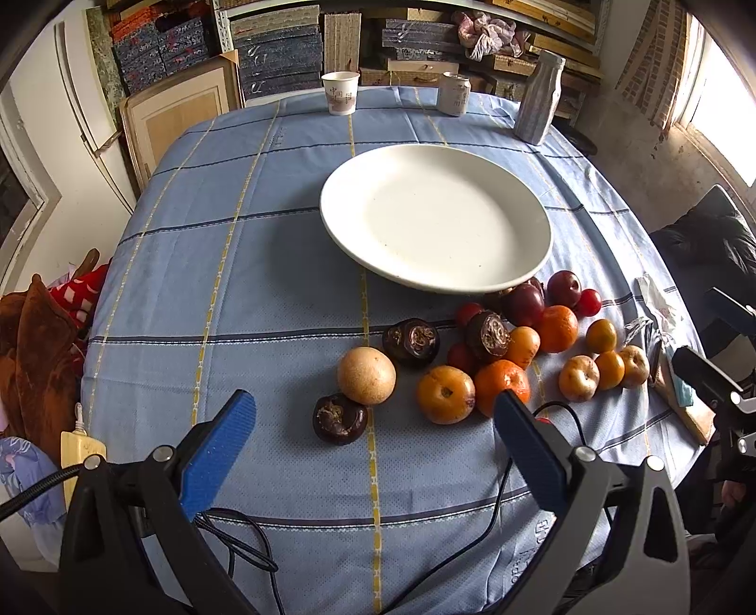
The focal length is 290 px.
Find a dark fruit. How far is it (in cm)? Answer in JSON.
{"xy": [339, 418], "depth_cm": 20.1}
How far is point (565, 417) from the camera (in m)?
0.216
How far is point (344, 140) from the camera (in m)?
0.419
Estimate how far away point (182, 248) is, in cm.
30.2
